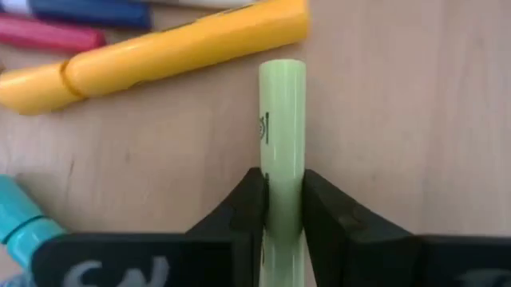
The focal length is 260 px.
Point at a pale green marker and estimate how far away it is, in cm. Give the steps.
Position in the image: (281, 136)
Edges: (262, 172), (303, 172)
Size in the image = 303 − 262 = 41 px
Actual size ≈ 1.5 cm
Distance from the camera = focal length × actual size ÷ size in the image = 260 × 1.5 ÷ 41 = 9.5 cm
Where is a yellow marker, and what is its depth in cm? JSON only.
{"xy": [160, 54], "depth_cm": 10.3}
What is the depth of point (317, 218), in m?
0.08
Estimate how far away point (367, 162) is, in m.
0.12
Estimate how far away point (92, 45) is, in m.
0.11
